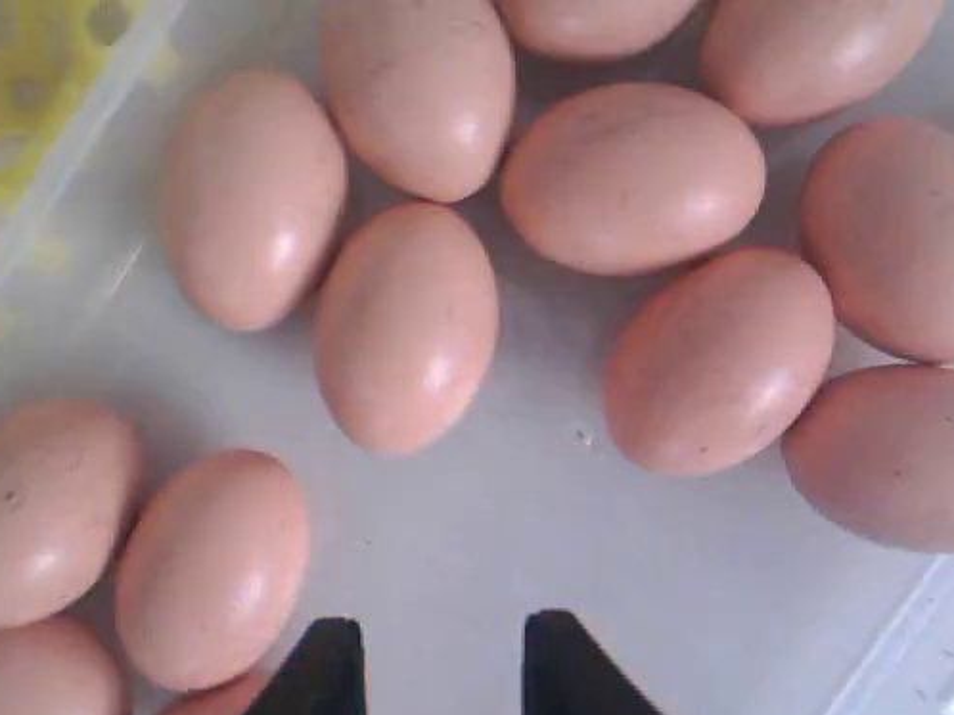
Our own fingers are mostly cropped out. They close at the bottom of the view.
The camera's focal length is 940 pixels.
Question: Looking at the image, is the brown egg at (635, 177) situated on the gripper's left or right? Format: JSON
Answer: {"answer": "right"}

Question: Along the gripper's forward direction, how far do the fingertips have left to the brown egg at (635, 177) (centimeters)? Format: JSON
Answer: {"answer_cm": 10.5}

